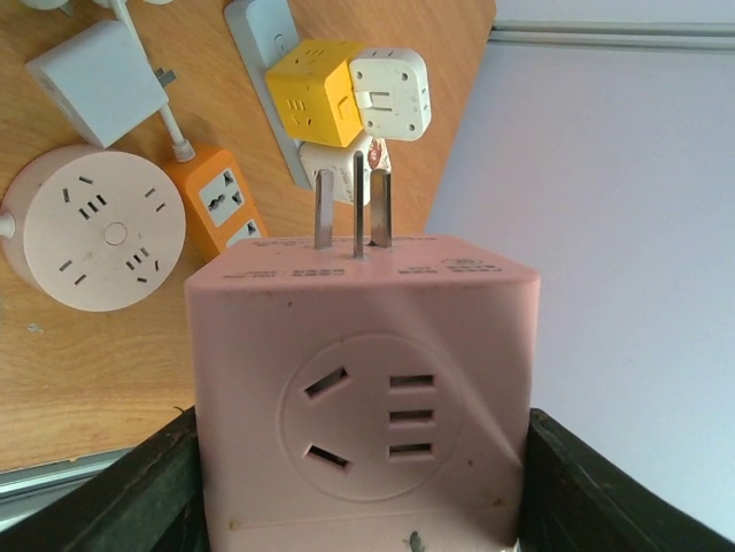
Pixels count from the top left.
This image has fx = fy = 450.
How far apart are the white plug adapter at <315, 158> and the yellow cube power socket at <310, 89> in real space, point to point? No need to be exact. 0.07 m.
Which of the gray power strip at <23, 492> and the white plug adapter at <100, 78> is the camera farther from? The gray power strip.
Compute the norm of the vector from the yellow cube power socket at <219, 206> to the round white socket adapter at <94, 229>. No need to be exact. 0.09 m.
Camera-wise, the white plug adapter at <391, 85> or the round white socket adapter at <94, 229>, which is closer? The round white socket adapter.
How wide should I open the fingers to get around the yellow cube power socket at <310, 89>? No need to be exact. 0.06 m.
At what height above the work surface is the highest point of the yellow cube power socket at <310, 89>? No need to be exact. 0.09 m.
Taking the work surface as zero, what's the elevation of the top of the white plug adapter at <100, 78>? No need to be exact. 0.03 m.
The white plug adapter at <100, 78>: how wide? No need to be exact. 0.06 m.
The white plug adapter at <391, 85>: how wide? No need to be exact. 0.06 m.
